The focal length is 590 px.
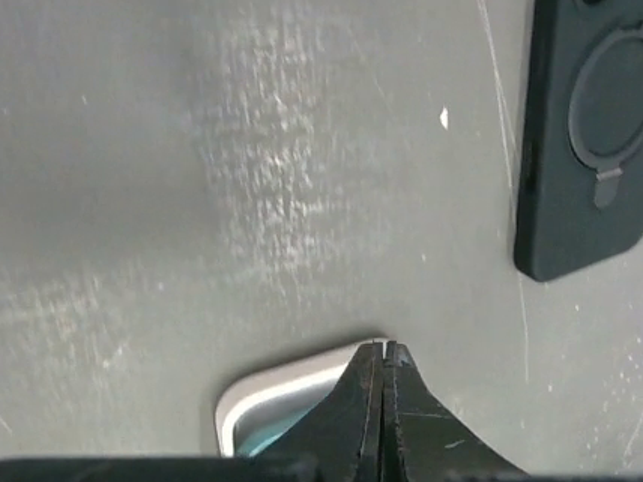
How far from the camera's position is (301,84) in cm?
17.4

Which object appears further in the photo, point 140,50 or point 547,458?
point 547,458

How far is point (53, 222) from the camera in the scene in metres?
0.16

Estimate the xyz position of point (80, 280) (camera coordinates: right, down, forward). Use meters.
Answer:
(-0.065, 0.011, 0.166)

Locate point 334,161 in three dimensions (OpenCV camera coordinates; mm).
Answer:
(4, -25, 187)

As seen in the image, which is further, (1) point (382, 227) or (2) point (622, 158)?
(2) point (622, 158)

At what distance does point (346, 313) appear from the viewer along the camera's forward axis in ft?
0.70

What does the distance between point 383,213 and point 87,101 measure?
9.7cm

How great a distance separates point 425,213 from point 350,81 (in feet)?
0.19

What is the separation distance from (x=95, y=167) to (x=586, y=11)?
16.4cm

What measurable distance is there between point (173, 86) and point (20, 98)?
0.115 feet

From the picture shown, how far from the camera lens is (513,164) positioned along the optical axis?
0.22 meters

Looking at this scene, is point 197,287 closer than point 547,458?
Yes

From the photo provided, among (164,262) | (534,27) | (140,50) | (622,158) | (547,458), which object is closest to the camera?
(140,50)

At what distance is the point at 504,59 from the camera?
203mm

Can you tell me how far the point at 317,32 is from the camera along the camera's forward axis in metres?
0.17

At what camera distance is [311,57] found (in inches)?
6.77

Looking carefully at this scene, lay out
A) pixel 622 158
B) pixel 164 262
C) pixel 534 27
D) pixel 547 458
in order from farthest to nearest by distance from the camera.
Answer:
pixel 547 458 > pixel 622 158 > pixel 534 27 > pixel 164 262

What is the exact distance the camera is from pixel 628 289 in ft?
0.96

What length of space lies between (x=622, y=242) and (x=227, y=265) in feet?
0.59

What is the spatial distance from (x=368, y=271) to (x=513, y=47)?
0.09 m

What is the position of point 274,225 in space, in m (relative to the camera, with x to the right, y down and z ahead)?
(-0.014, -0.004, 0.187)

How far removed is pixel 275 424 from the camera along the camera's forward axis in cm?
20.7
